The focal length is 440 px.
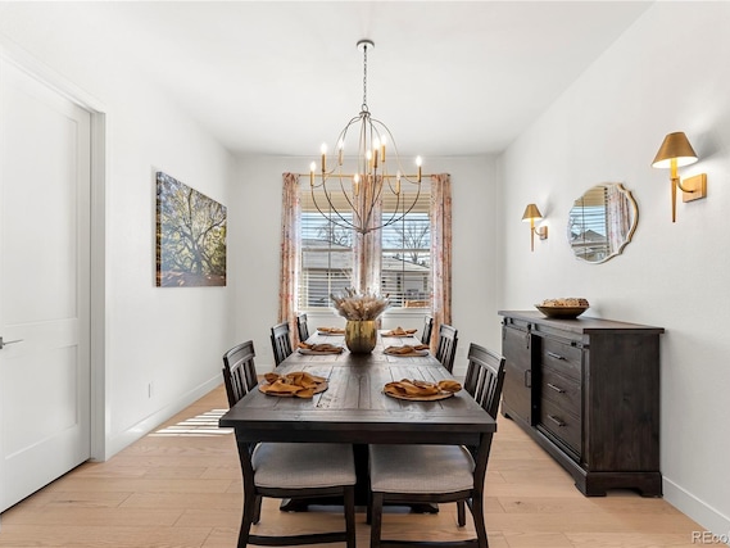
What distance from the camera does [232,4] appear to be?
2524mm

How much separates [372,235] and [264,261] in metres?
1.41

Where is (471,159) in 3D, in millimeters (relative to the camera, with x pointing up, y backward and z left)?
(1448, -5599, -1350)

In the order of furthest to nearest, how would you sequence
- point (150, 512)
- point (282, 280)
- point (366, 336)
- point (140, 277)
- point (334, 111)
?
point (282, 280)
point (334, 111)
point (140, 277)
point (366, 336)
point (150, 512)

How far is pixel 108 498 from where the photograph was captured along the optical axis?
2.43 metres

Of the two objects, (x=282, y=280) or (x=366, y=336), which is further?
(x=282, y=280)

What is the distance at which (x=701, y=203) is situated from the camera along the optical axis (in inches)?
86.7

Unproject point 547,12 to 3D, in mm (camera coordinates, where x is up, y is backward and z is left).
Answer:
(1528, -2579, -1064)

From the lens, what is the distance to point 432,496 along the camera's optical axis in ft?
5.57

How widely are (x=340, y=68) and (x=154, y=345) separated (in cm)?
260

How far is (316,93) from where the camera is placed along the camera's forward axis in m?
3.70

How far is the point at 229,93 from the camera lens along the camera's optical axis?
372 cm

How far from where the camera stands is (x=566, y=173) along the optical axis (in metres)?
3.67

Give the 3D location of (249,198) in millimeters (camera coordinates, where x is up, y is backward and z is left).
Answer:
(963, -5611, 1467)

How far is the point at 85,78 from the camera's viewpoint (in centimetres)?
271

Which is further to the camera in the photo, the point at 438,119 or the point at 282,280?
the point at 282,280

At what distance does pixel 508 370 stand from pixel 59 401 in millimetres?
3237

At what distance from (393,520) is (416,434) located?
91 cm

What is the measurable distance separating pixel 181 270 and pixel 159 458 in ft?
5.45

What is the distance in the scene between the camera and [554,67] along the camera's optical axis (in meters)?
3.25

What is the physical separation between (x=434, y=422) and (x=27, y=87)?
2.69 m

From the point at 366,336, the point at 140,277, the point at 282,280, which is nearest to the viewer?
the point at 366,336

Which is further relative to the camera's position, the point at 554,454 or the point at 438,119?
the point at 438,119
